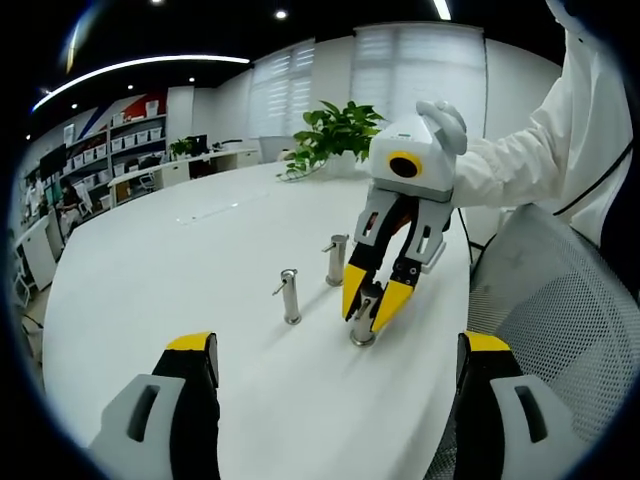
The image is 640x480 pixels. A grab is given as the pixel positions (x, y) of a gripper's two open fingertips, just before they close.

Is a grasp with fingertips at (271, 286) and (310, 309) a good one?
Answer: Yes

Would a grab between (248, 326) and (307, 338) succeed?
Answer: No

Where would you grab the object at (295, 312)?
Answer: [[258, 297], [320, 297]]

